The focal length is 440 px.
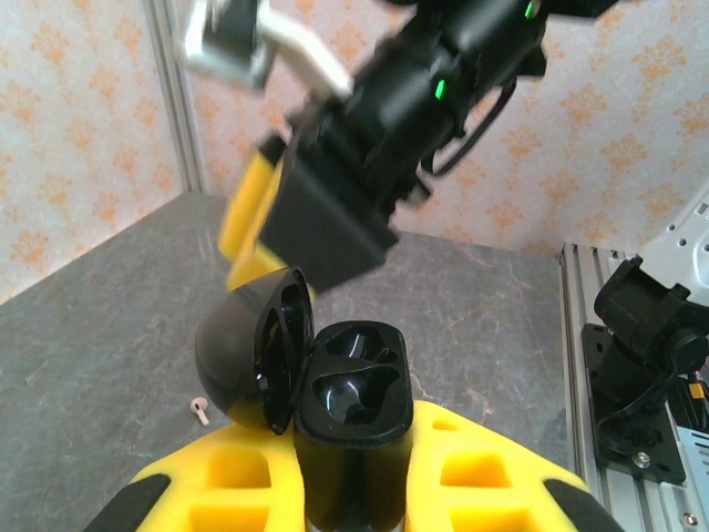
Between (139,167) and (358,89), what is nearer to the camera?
(358,89)

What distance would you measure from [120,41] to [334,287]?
732 mm

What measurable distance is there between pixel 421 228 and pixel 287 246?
0.646 meters

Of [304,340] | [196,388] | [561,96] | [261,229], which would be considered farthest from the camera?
[561,96]

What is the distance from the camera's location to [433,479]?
6.2cm

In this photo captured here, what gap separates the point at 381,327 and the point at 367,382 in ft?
0.063

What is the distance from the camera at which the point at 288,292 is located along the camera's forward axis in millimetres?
91

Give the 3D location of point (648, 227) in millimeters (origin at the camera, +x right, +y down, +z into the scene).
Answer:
(461, -60, 665)

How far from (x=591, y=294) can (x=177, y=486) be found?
0.653 meters

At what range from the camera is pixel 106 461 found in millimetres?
391

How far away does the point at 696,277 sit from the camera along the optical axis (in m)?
0.342

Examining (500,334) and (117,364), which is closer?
(117,364)

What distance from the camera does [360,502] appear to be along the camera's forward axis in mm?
72

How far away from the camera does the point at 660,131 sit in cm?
59.5

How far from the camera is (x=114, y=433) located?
41.5cm

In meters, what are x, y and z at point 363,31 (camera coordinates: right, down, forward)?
(0.022, -0.358, 0.659)

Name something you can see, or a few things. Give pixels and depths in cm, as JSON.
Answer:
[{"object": "black charging case", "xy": [352, 389], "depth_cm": 8.5}]

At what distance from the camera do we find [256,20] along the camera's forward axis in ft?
0.578
